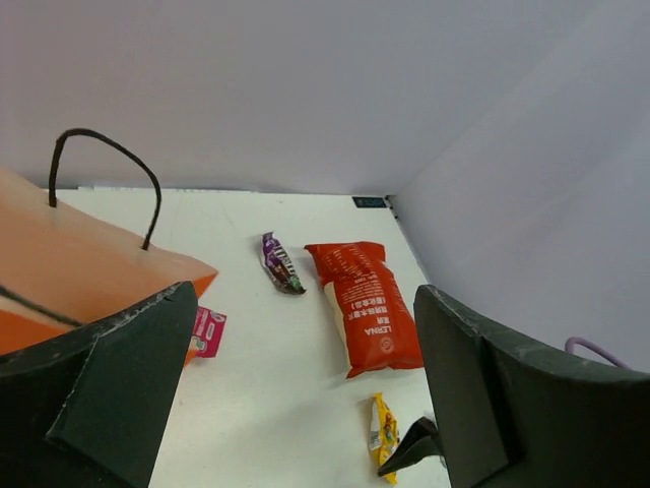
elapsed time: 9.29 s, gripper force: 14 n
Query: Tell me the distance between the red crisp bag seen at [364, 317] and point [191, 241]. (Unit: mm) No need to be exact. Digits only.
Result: 313
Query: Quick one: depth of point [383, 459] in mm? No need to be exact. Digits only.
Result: 606
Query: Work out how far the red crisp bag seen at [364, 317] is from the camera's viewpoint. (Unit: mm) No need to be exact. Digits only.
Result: 659
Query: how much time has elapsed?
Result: 9.29 s
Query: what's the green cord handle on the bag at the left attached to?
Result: the cord handle is actually black or very dark, and it's attached to the orange and pale bag.
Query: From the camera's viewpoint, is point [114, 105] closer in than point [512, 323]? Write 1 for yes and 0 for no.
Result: 1
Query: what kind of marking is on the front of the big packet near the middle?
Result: white printed writing
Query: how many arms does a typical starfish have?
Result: a typical starfish has five arms.
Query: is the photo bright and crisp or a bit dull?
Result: it's a bit dull and soft, with fairly even, muted lighting.
